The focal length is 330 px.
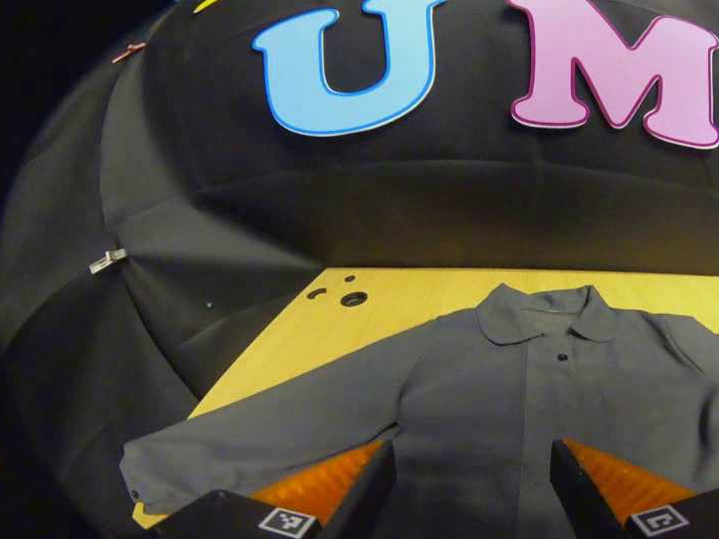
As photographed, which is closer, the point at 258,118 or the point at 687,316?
the point at 687,316

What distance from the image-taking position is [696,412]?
6.35 inches

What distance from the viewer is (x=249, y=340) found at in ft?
2.742

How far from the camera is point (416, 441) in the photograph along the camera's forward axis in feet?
0.937

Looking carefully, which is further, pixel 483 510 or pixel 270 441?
pixel 270 441

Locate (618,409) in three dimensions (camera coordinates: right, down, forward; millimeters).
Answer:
(256, 166, 221)

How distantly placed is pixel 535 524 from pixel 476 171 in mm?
539

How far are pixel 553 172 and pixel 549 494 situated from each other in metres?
0.503

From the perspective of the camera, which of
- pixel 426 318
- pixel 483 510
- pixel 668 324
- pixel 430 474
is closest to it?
pixel 483 510

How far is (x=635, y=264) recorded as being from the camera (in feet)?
1.536

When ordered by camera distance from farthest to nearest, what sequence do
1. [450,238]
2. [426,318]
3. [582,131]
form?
[450,238] → [426,318] → [582,131]

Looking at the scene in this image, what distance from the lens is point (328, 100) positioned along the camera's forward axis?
1.527 ft

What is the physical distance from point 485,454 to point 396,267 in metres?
0.529

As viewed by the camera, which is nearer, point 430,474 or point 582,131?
point 430,474

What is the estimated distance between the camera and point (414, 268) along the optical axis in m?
0.707

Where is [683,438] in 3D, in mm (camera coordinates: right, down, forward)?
(298, 189, 147)

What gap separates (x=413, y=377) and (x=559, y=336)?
21.7cm

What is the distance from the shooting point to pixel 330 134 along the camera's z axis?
50.6cm

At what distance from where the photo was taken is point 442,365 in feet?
1.250

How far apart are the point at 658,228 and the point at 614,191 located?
0.135 meters

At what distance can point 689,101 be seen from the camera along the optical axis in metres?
0.225

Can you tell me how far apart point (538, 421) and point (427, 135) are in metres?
0.477

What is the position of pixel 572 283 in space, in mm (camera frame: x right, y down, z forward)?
(398, 22, 511)
